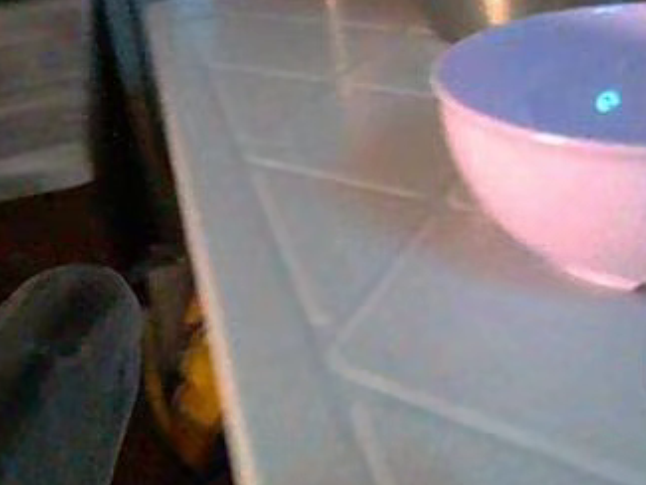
Give me the range from the camera to the spot at (56, 46). I need it in cm. No need to be exact.
54 cm
Straight-line distance, the spot at (56, 46) to the spot at (70, 454)? I need it in cm. No need to be exact.
51 cm
What margin of depth does the spot at (257, 277) have over the spot at (352, 440)? I need it in cm. No need to be exact.
7 cm
Find the real distance, not the image one, between the spot at (547, 378) and the spot at (352, 440). I need it in cm. No need to be exact.
6 cm
